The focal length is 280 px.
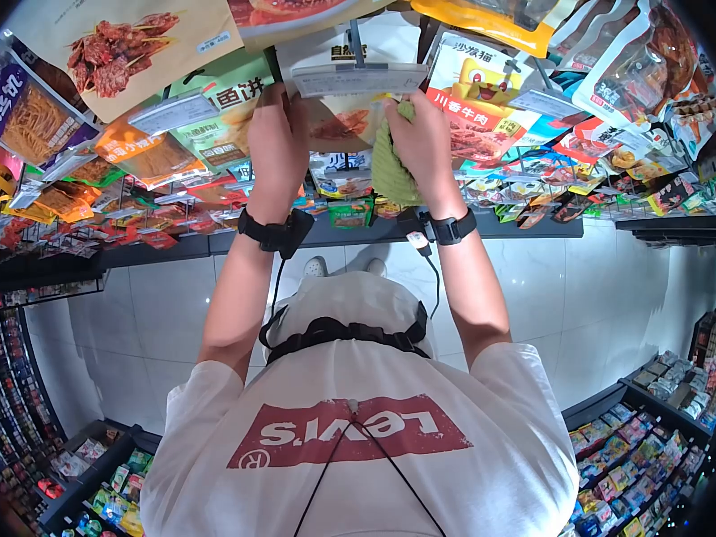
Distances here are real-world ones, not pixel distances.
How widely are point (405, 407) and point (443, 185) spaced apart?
0.254 metres

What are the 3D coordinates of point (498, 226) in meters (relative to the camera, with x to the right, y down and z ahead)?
(0.805, -0.238, 1.413)

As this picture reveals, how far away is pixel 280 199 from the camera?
309mm

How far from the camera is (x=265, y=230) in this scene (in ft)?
1.032

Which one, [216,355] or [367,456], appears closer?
[367,456]

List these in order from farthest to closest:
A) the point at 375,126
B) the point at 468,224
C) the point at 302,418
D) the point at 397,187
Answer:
the point at 397,187
the point at 375,126
the point at 468,224
the point at 302,418

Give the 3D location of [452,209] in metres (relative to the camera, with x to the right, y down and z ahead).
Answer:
(0.119, -0.073, 0.325)

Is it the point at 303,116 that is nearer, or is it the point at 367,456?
the point at 367,456

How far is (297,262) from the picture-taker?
1.525 metres

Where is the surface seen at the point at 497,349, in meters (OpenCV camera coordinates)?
(0.193, 0.110, 0.333)

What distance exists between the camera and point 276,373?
31.9cm

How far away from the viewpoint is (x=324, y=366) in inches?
12.71

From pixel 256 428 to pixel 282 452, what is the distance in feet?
0.149

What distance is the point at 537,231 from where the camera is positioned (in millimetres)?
1335

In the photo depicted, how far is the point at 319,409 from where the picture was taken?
0.244 m

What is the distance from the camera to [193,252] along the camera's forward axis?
56.78 inches

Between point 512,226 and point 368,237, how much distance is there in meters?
0.840

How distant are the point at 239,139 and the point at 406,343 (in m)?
0.406

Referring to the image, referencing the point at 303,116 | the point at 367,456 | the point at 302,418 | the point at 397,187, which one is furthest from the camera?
the point at 397,187

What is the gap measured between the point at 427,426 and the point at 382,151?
34.6 cm

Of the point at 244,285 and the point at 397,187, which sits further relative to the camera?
the point at 397,187

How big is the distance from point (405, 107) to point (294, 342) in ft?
1.281

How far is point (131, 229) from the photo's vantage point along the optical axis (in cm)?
95.4
